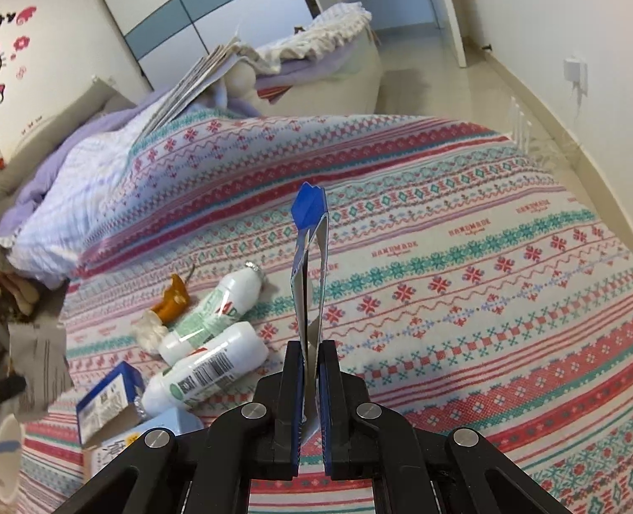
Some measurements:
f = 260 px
pixel of the blue-and-white carton = (110,396)
bottles position in the image = (211,356)
